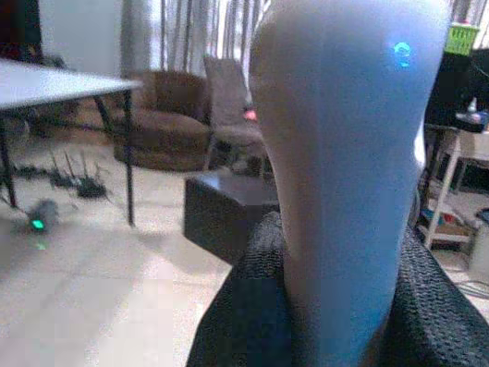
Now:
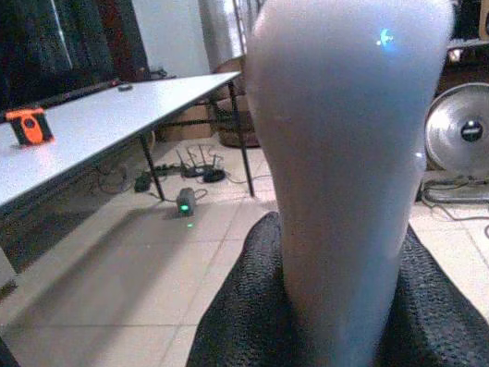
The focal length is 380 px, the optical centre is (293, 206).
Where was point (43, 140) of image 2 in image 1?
out of view
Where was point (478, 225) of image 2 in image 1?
hidden
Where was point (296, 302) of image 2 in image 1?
on the gripper
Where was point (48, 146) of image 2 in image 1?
out of view
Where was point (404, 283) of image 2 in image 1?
on the gripper
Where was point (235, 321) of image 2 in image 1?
on the gripper
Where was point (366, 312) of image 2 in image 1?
on the gripper
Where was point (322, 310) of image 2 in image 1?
on the gripper
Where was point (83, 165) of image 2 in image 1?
out of view
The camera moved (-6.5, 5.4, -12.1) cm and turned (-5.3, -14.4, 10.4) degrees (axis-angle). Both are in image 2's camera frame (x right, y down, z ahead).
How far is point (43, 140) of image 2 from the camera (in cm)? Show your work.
Match in image 1: out of view, so can't triangulate
Depth by eye ≈ 87.9 cm
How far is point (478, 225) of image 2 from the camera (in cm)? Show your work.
Match in image 1: hidden, so can't triangulate
Depth by eye ≈ 141.9 cm
